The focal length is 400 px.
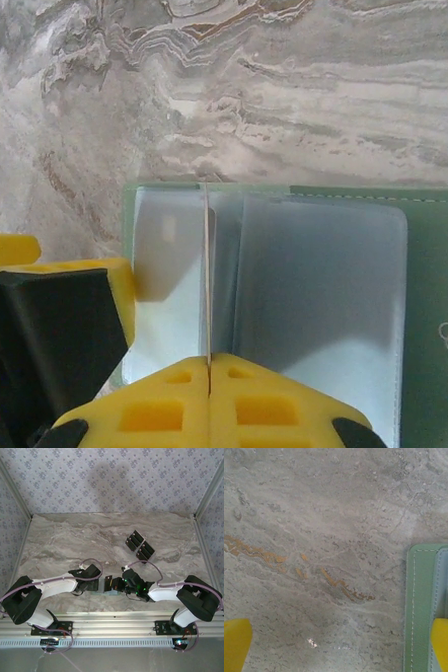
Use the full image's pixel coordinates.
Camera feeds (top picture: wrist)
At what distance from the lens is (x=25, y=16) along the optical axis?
33.1 centimetres

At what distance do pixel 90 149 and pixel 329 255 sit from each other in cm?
17.5

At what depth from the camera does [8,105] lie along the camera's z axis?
35.3 cm

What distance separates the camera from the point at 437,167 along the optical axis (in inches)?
4.05

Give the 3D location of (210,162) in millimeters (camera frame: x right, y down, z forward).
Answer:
(-6, -25, 162)

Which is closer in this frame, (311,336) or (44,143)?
(311,336)

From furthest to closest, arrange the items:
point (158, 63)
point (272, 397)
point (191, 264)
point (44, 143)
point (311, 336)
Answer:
point (44, 143)
point (158, 63)
point (191, 264)
point (311, 336)
point (272, 397)

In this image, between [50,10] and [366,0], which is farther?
[50,10]

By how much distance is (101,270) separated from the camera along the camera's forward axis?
5.79 inches

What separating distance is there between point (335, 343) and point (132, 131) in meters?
0.147

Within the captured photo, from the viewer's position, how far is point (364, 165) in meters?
0.116

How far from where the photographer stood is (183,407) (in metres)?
0.069

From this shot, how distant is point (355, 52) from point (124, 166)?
128mm

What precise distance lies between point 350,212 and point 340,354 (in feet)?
0.125

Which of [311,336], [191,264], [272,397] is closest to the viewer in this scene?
[272,397]

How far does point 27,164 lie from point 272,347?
269mm

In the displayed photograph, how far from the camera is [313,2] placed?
13.0 centimetres

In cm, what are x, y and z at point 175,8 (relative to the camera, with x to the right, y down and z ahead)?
(-2.2, -10.0, 18.2)

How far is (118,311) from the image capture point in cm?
15.2

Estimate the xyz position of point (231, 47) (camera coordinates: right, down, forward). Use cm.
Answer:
(0.3, -7.0, 15.6)

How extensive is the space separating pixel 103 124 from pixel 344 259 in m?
0.171

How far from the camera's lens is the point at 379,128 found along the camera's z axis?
0.373 ft

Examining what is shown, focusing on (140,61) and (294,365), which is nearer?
(294,365)
